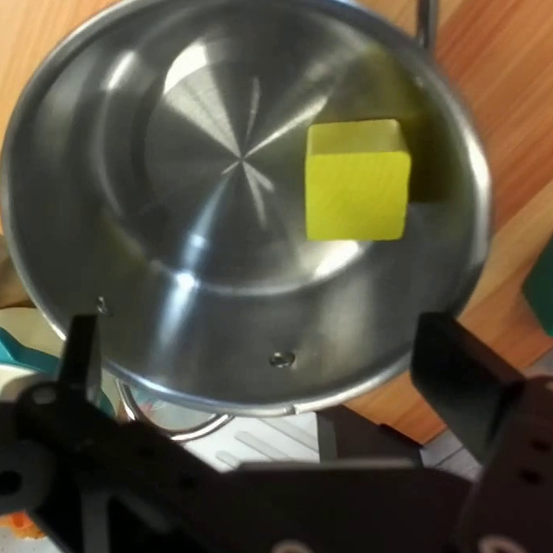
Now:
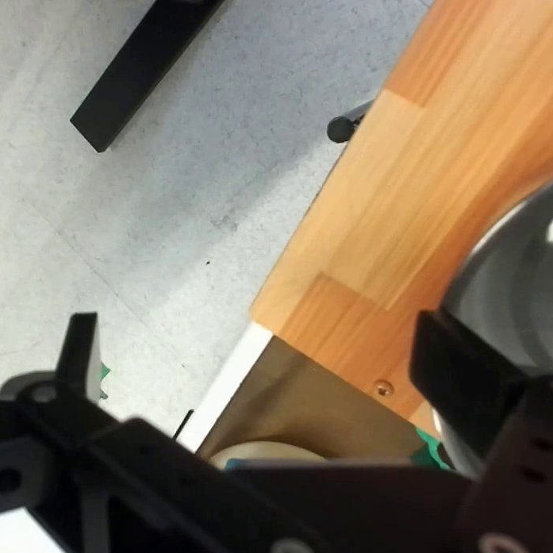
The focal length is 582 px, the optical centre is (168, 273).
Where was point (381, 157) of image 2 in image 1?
[8, 20]
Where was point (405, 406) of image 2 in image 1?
hidden
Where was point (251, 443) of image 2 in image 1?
out of view
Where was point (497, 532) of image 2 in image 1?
on the gripper
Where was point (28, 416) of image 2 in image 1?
on the gripper
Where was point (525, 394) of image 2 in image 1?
on the gripper
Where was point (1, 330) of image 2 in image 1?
out of view
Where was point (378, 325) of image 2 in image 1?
hidden
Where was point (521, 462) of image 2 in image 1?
on the gripper
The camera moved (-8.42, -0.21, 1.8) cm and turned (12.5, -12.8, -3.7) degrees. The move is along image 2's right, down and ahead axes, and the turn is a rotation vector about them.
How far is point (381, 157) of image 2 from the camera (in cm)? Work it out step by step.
Same point in image 1: (8, 20)
Lens distortion: small
Without the rotation = (8, 20) rotated by (-12.5, 12.8, 3.7) degrees = (159, 161)
Shift in x = 159 - 381 = -222 px
Pixels from centre = 159 - 168 = -9 px
Depth = (focal length * move right - pixels from centre * move ahead) / shift = (582 * (-8.42) - (-9) * 1.8) / (-222) = (-4900.44 - (-16.2)) / (-222) = -4884.24 / (-222) = 22.0 cm
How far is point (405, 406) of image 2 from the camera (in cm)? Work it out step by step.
Same point in image 1: hidden, so can't triangulate
Depth ≈ 25.1 cm
